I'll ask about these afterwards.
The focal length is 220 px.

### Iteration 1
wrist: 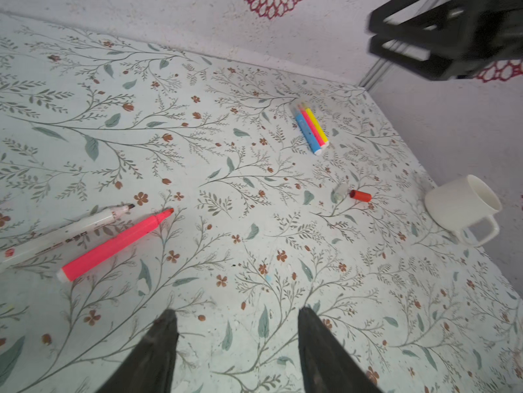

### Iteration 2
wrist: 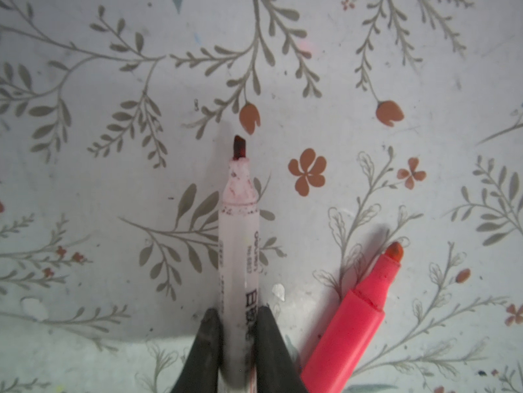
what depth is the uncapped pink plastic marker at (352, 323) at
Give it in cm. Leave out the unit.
9.7
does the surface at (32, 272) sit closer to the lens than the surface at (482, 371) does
yes
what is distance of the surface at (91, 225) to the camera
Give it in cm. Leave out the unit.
8.1
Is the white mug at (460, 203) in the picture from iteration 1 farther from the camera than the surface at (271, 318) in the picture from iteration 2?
yes
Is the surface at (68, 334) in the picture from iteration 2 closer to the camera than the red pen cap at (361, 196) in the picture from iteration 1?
yes
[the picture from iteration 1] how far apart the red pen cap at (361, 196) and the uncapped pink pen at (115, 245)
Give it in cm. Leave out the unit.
40.9
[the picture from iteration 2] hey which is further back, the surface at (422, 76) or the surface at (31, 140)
surface at (422, 76)
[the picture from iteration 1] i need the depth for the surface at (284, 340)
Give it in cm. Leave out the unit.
25.8
